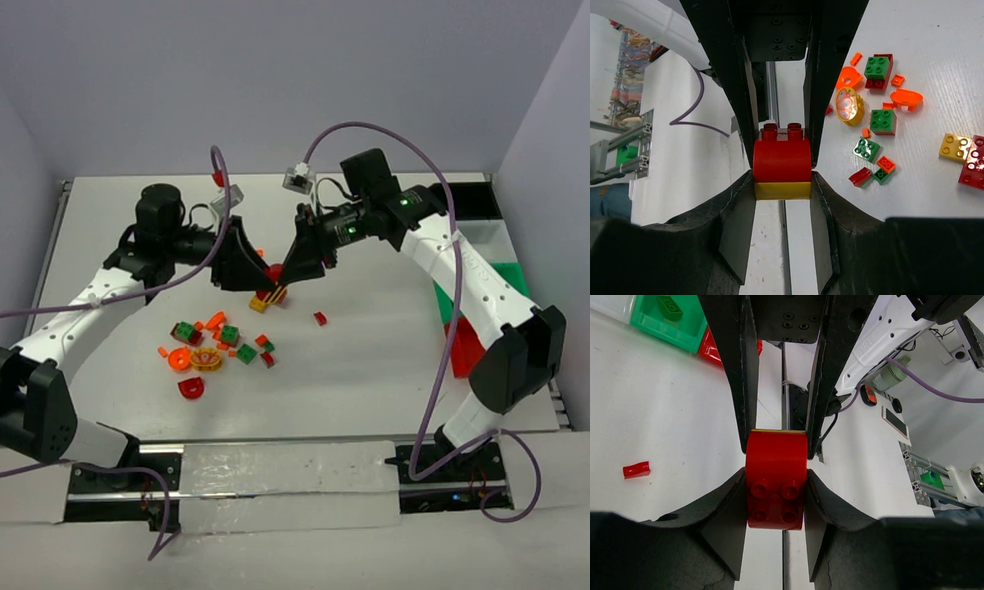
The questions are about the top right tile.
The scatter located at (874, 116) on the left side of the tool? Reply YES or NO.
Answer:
NO
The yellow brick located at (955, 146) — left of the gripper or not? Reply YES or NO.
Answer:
NO
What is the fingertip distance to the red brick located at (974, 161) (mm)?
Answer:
277 mm
